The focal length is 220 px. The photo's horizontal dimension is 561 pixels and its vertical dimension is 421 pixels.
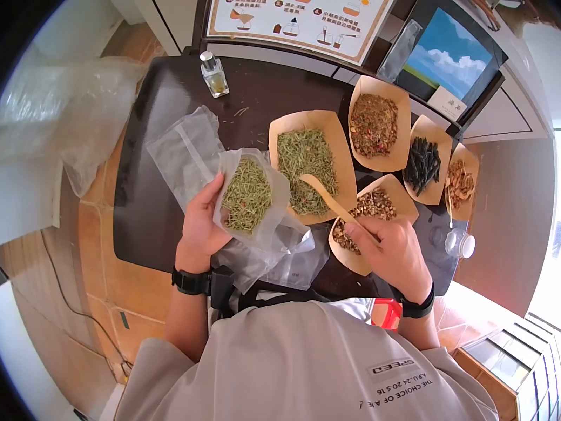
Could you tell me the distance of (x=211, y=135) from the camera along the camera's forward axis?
31.9cm

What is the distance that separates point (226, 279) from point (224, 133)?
229 millimetres

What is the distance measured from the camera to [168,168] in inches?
12.42

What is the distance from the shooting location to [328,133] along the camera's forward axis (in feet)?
1.096

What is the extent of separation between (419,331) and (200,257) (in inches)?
13.96

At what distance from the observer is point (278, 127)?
1.031 feet

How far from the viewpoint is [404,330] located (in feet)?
0.896

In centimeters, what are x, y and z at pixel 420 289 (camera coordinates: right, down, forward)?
(17.6, 9.9, 21.8)

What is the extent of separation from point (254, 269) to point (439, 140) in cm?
45.6

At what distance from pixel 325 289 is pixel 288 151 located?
25.8 centimetres

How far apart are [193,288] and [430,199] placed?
1.484 feet

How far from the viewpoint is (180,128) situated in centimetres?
30.8

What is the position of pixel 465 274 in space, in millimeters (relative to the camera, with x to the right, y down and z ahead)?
(1409, 469, 1140)

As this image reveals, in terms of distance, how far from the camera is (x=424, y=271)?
0.223 meters

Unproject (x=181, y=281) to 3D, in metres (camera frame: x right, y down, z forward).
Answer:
(-0.156, 0.106, 0.295)

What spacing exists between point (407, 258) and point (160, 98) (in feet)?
7.219

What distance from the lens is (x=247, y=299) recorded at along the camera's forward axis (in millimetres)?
368

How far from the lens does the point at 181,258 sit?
297 mm
